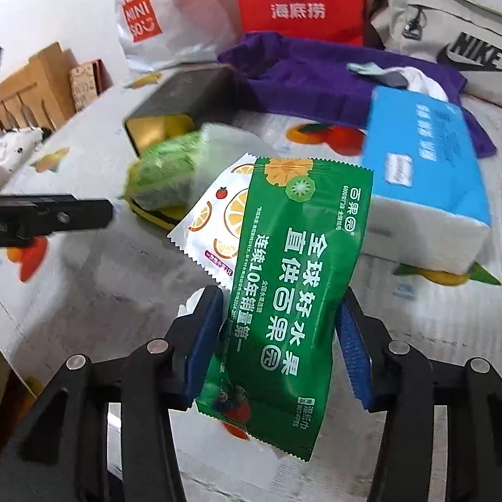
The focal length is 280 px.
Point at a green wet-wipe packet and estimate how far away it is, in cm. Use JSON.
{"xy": [268, 377], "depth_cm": 9.5}
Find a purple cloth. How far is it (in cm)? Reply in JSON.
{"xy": [286, 76], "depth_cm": 37.6}
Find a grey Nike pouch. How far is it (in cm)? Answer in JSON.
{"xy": [491, 61], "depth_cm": 29.7}
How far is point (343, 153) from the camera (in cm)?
26.0
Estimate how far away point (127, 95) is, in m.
0.42
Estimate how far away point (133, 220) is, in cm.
22.1
